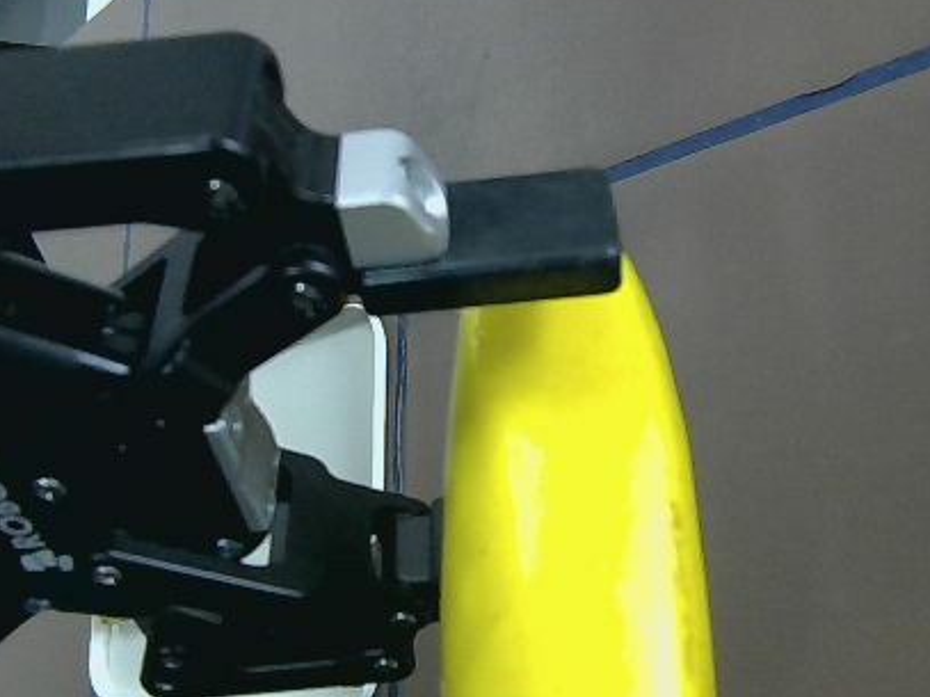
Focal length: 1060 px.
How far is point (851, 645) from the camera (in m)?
0.442
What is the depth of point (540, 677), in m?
0.169
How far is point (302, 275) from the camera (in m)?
0.173
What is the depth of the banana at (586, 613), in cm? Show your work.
Physical size ~ 4.4 cm
Endpoints: (445, 624), (705, 605)
Size in pixels = sqrt((705 - 445)**2 + (624 - 605)**2) = 261 px
Depth = focal length * physical size / size in pixels = 1060 * 4.4 / 261 = 17.9 cm
